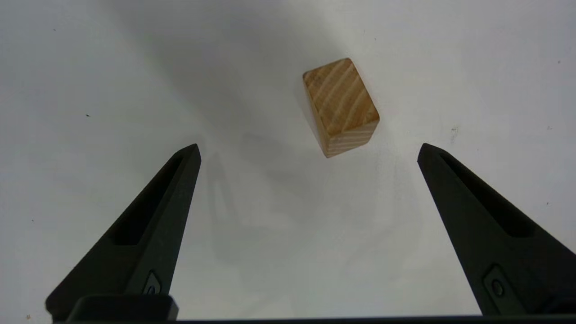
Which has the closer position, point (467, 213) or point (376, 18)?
point (467, 213)

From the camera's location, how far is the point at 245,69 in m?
0.13

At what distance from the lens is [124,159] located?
141mm

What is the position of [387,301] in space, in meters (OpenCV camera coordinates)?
(0.077, 0.111, 0.236)

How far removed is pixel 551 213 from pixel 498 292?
0.685 feet

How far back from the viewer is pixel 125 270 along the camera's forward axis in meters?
0.07

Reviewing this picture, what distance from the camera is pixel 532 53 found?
0.16m

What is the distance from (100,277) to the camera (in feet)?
0.21

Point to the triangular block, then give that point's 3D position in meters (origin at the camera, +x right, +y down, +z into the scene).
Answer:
(340, 107), at (0.022, -0.027, 0.133)

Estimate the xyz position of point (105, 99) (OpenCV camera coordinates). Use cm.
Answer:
(-8.3, -2.9, 12.7)

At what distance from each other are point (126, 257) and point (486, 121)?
0.19 meters

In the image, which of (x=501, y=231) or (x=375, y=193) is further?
(x=375, y=193)

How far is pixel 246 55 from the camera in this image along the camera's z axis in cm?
13.0

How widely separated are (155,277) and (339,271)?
0.16m

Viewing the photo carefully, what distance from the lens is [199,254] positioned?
0.580 feet

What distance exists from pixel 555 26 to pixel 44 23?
0.785 ft

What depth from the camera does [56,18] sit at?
11.1cm

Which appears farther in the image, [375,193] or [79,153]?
[375,193]
